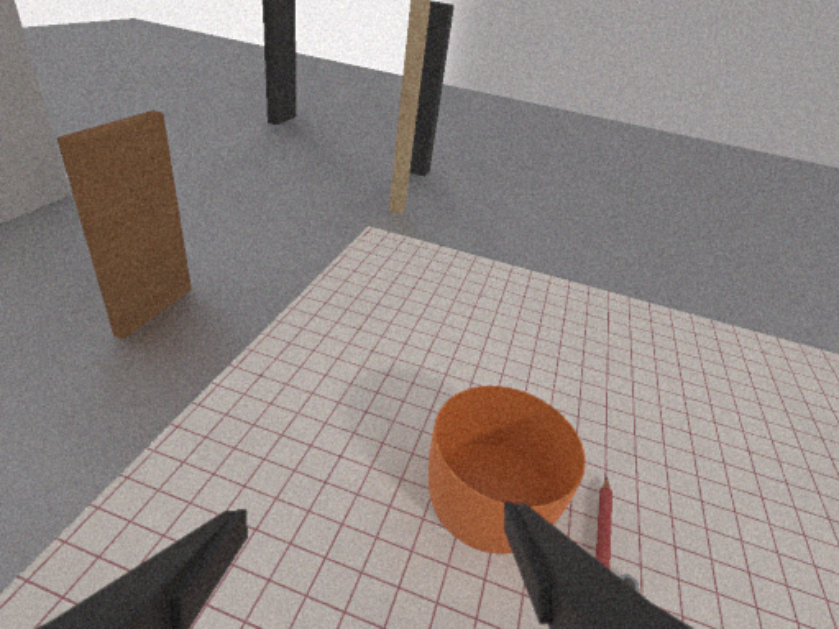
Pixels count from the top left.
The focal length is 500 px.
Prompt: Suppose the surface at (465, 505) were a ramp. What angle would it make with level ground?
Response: roughly 88 deg

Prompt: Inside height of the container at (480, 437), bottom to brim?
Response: roughly 4.5 cm

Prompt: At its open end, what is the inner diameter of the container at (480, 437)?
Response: roughly 7.7 cm

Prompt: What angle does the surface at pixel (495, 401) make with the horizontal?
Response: roughly 89 deg

